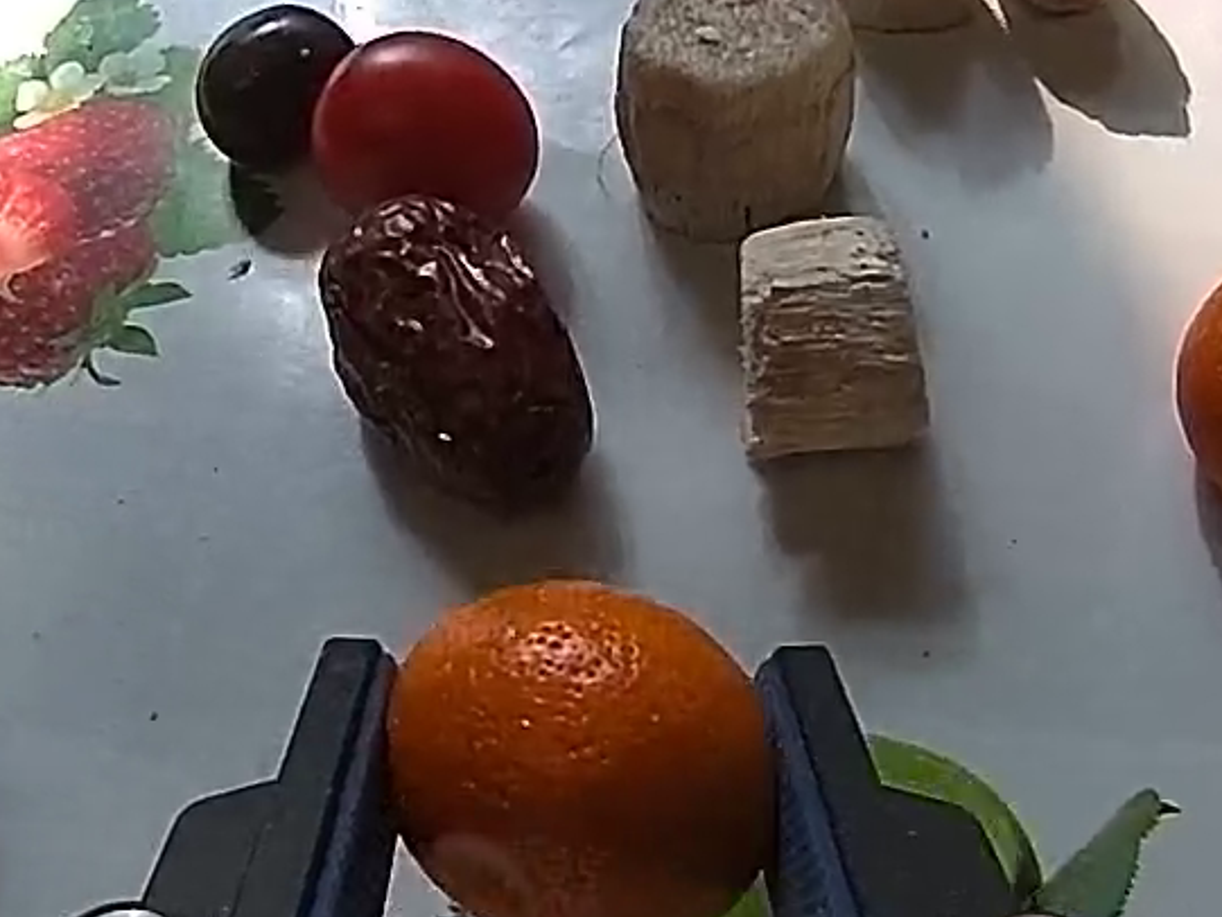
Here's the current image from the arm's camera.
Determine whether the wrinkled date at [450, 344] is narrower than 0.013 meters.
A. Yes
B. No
B. No
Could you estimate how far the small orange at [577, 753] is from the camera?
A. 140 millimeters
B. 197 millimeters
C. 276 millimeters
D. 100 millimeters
D. 100 millimeters
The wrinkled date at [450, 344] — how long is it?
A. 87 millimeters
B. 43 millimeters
B. 43 millimeters
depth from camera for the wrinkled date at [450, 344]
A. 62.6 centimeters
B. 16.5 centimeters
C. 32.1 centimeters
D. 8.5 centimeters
B. 16.5 centimeters
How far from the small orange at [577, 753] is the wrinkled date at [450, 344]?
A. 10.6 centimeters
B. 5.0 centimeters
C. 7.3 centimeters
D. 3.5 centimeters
C. 7.3 centimeters
